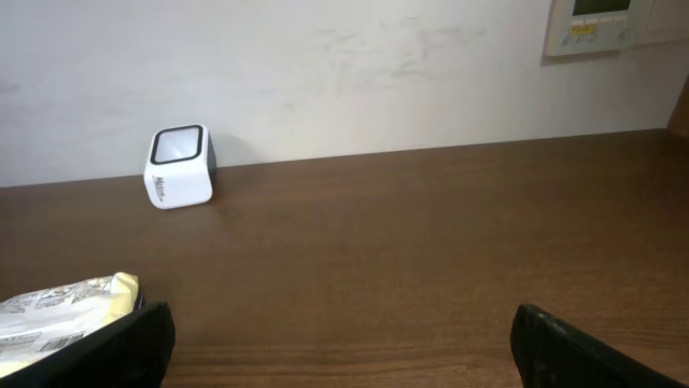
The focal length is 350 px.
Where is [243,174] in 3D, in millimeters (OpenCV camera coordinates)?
(-170, -32, 607)

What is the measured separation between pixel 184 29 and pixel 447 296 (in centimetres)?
53.0

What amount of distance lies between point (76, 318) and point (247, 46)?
1.405ft

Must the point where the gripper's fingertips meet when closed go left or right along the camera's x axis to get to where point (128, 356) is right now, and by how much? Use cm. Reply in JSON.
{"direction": "left", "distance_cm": 4.6}

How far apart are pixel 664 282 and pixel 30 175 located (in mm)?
947

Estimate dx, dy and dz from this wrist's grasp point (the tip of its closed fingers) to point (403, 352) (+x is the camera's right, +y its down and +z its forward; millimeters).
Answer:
(49, 93, 183)

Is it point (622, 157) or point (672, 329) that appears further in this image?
point (622, 157)

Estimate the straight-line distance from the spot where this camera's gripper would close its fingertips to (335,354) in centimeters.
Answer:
21.1

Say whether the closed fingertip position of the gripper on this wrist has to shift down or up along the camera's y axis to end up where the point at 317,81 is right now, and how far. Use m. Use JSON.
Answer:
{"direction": "up", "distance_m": 0.218}

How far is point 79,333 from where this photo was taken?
0.28m

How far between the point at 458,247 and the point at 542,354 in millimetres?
316

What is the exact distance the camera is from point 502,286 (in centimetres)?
32.9

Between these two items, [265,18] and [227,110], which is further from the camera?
[227,110]

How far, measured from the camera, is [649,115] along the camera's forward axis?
0.61 metres

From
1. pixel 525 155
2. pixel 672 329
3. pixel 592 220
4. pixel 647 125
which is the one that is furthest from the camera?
pixel 647 125

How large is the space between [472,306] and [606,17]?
1.695ft

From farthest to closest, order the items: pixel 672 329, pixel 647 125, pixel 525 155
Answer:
pixel 647 125, pixel 525 155, pixel 672 329

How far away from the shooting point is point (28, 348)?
0.27 metres

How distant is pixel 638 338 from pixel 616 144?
1.400 feet

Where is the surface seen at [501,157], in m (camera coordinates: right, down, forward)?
(0.261, -0.057, 0.569)

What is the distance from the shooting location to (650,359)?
0.26m

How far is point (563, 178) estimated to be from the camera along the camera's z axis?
0.49 meters

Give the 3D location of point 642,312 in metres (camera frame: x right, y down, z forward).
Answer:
(0.253, 0.100, 0.291)

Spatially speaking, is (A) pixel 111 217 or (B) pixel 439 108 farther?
(B) pixel 439 108

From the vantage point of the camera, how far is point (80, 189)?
0.62 m

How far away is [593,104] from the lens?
598 millimetres

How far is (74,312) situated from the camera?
30.0cm
